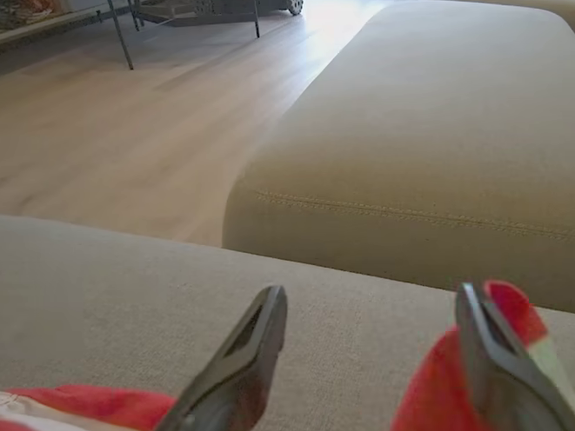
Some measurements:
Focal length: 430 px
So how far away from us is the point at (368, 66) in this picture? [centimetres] 79.6
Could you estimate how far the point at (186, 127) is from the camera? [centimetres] 155.4
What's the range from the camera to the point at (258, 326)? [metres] 0.094
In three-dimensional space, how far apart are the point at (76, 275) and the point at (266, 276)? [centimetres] 14.9
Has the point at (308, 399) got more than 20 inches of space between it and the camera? No
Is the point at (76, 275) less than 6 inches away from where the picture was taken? No
